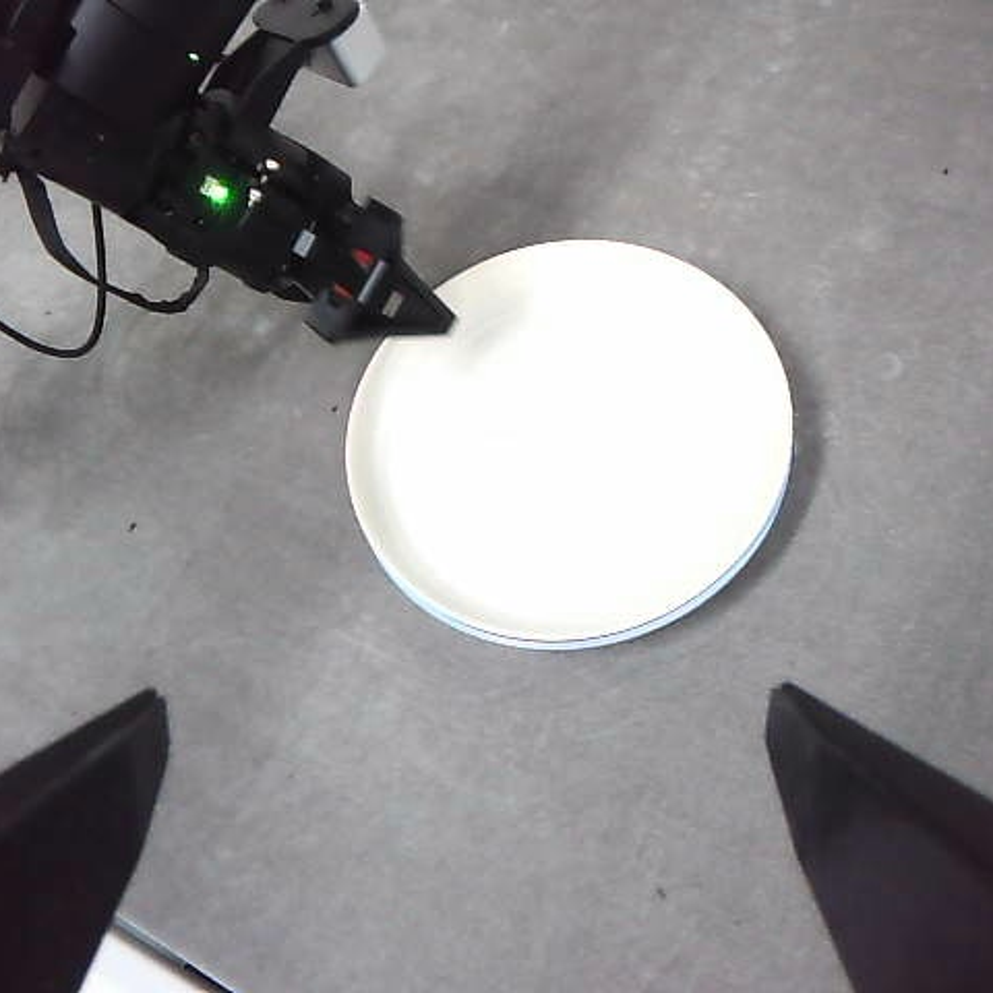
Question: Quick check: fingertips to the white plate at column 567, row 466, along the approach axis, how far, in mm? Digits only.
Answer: 315

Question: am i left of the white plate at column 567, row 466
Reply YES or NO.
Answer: YES

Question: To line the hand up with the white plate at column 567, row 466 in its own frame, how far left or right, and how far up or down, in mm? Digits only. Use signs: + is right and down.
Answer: 48, 77

